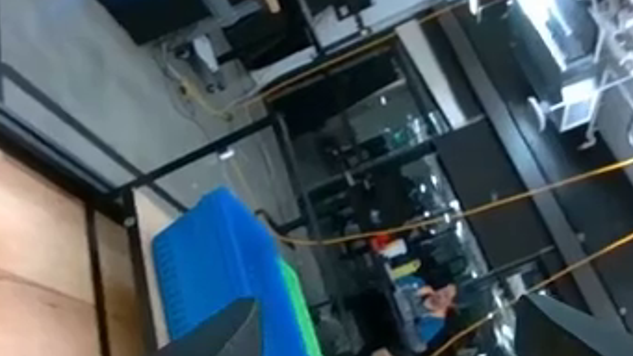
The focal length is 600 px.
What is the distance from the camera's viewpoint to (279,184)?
5279mm

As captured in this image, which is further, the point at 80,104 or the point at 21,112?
the point at 80,104

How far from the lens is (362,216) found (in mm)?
4601

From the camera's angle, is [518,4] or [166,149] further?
[518,4]

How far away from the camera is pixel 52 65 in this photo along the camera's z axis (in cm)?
261.4

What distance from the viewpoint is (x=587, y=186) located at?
452.7cm

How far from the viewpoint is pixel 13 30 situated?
2428mm

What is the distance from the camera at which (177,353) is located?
8.0cm

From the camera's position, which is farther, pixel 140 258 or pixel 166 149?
pixel 166 149

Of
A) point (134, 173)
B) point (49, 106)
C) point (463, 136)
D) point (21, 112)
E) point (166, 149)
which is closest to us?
point (21, 112)

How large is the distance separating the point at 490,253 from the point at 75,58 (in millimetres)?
3064

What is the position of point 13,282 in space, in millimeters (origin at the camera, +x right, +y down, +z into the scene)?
(-190, 66, 378)

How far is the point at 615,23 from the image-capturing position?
415.8 cm

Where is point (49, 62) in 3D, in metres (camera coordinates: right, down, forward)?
(-1.132, -0.487, 2.611)

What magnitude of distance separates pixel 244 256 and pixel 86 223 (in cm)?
13.5

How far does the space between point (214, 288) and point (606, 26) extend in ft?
14.583

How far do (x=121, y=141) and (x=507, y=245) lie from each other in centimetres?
284.3

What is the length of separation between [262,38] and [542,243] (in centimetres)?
259.2

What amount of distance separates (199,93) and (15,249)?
413.7cm

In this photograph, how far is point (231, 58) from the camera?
471.1 centimetres

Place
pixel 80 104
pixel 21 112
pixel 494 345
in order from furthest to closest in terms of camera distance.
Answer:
pixel 494 345, pixel 80 104, pixel 21 112

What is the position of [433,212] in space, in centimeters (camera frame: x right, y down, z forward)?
(88.6, 26.5, 453.6)

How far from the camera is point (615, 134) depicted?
4593mm
